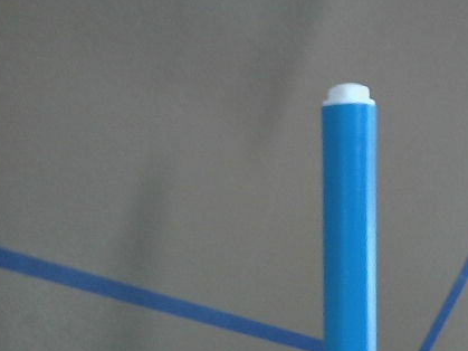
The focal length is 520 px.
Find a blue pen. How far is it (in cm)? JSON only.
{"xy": [347, 108], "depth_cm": 13.6}
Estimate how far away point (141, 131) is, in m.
0.263
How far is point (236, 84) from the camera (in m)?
0.278
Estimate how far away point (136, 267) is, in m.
0.276
